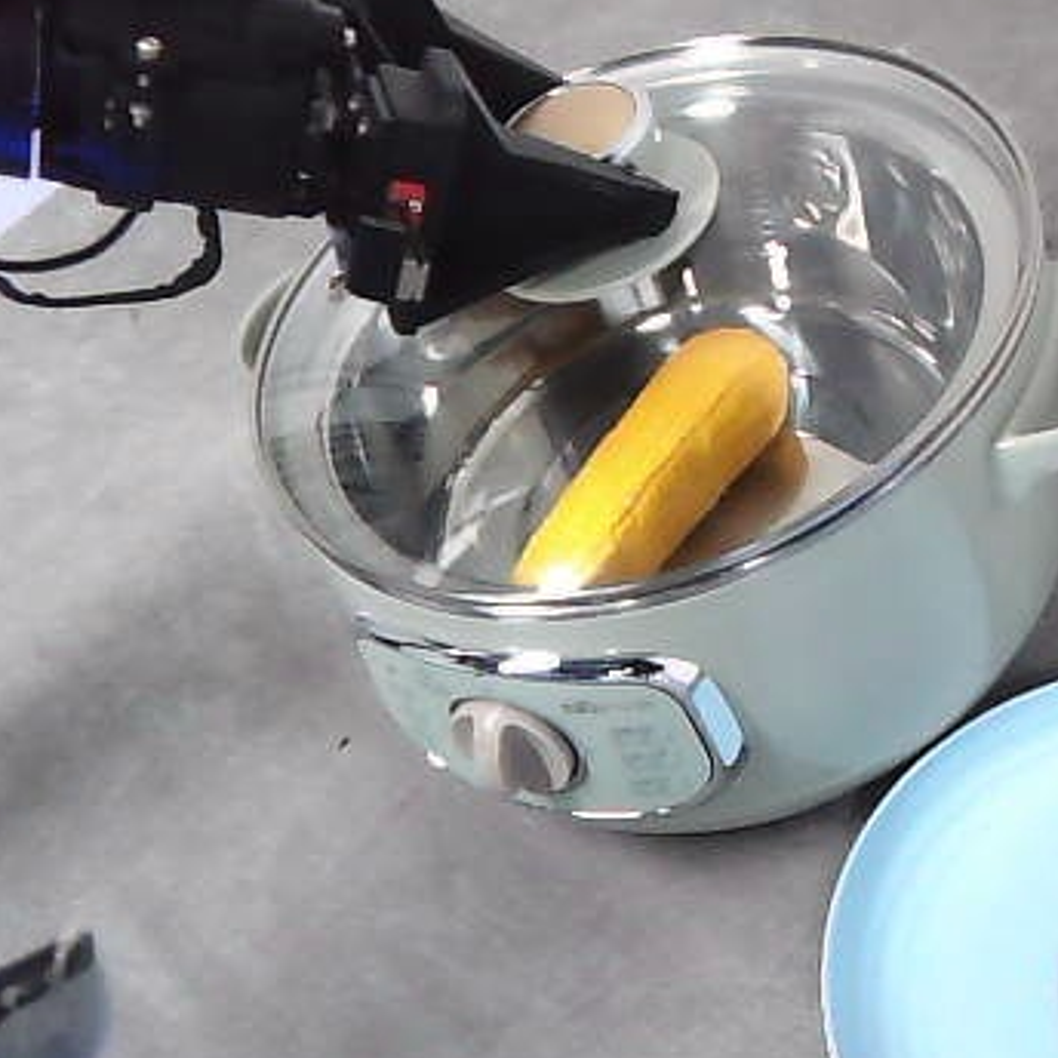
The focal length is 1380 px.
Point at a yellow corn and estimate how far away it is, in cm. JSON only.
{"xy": [653, 459], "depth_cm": 43.9}
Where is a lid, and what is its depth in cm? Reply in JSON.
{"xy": [853, 247], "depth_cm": 46.8}
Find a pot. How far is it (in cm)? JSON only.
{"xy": [881, 616], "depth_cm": 38.0}
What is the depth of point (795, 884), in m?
0.450
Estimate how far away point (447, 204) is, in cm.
36.4
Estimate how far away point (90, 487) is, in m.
0.679
